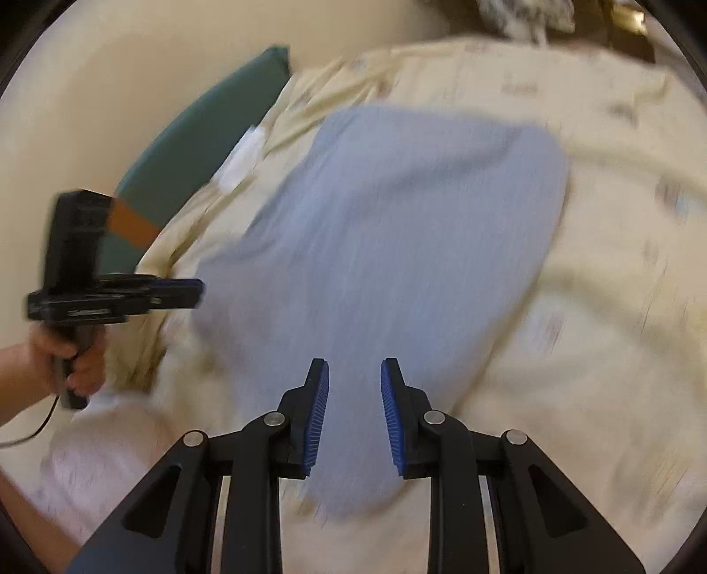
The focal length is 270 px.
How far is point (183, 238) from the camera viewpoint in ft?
1.182

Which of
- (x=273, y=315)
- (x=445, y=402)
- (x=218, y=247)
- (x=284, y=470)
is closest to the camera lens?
(x=284, y=470)

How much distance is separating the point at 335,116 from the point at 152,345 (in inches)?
16.02

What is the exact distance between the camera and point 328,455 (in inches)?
6.41

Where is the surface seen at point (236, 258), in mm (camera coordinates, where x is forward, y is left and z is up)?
(296, 138, 41)

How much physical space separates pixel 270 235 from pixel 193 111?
34.5cm

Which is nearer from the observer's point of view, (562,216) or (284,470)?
(284,470)

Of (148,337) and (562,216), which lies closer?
(562,216)

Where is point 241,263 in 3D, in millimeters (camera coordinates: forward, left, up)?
(288, 127, 34)

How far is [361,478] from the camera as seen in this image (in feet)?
0.482

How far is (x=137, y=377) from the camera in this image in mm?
249

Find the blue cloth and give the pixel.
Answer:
[384, 247]

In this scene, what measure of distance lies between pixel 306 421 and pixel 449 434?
0.132 feet

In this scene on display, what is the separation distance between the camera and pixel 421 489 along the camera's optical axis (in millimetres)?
131

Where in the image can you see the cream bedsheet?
(610, 331)

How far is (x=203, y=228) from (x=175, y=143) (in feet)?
0.650

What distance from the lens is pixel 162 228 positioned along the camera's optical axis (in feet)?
1.337

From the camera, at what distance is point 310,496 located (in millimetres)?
155

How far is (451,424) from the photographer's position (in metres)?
0.066
